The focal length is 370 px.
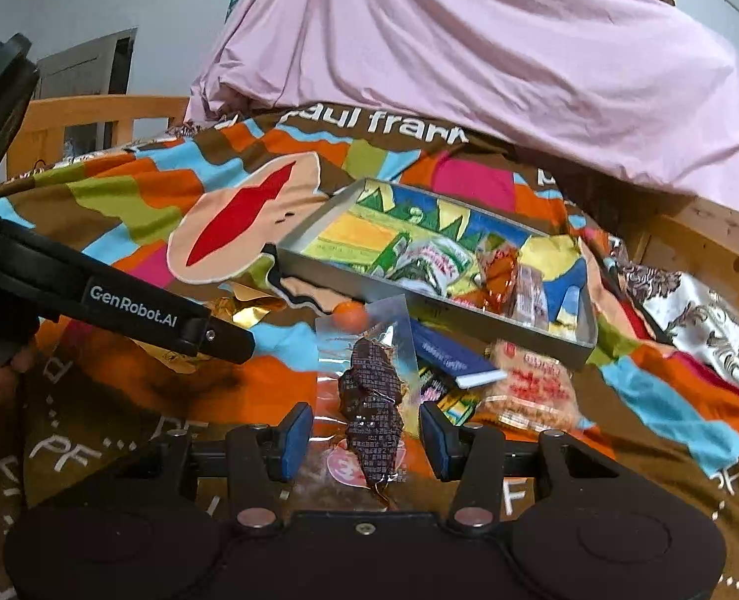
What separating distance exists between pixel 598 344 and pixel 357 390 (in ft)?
1.131

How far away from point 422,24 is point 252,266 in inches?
28.34

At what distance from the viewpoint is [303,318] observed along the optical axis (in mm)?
318

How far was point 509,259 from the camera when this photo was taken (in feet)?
1.226

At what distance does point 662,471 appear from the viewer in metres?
0.175

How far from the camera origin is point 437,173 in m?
0.580

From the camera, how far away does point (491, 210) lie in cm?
55.7

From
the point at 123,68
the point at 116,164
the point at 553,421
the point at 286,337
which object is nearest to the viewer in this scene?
the point at 553,421

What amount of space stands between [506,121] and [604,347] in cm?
49.1

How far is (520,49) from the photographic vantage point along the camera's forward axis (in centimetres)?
57.4

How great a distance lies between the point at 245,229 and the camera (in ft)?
1.453

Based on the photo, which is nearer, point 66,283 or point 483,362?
point 66,283

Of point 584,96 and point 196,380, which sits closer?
point 196,380

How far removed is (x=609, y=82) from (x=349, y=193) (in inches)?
21.84

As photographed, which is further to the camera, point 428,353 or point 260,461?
point 428,353

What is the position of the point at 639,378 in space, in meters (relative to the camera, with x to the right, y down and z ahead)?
(0.260, 0.071, 0.280)

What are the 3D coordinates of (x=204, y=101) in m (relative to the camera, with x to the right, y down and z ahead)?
(-0.404, -0.499, 0.757)

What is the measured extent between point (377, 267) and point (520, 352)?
0.181 meters

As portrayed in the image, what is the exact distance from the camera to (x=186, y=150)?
0.477 metres

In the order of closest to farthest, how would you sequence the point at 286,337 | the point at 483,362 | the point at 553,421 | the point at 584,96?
the point at 553,421 → the point at 483,362 → the point at 286,337 → the point at 584,96

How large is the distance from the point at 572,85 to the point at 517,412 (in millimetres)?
649

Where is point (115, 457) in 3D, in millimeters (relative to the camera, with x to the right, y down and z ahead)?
(-125, 75, 138)

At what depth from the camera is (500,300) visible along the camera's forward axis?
0.363m
